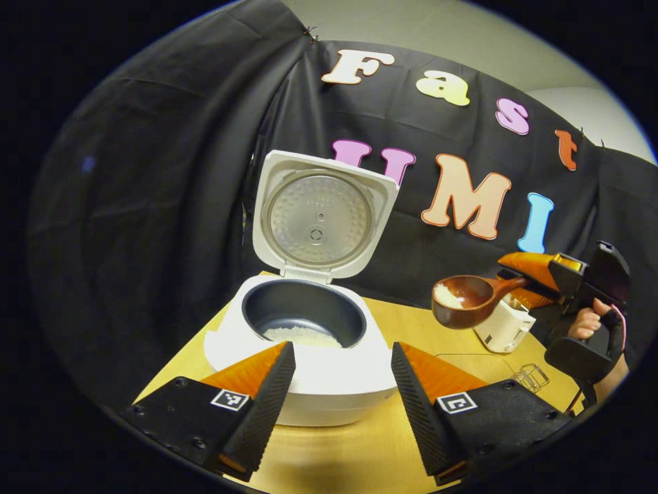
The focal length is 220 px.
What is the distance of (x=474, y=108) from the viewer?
1.745ft

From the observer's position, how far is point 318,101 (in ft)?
2.164

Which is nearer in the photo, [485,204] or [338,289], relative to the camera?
[338,289]

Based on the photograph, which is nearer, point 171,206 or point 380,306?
point 171,206

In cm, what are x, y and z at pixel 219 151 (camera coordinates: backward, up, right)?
(-56.3, 33.7, -34.7)

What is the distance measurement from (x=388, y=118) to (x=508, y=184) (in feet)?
1.709

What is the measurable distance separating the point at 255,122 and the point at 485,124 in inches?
33.25

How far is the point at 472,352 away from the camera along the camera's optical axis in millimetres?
457

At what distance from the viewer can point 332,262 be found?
0.412 m

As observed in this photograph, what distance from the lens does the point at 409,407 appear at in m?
0.076

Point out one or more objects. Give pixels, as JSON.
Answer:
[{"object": "white rice cooker", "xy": [306, 343]}, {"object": "reddish-brown wooden spoon", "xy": [467, 302]}]

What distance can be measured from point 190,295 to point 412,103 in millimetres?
1111

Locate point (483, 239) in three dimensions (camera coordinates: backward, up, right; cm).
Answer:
(-67.0, 3.7, 57.3)

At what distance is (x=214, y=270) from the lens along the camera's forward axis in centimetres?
70.4

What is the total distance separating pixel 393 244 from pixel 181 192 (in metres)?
0.713

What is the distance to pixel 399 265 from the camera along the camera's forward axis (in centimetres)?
76.5

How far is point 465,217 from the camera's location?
2.182 feet

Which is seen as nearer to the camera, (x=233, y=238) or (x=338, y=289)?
(x=338, y=289)
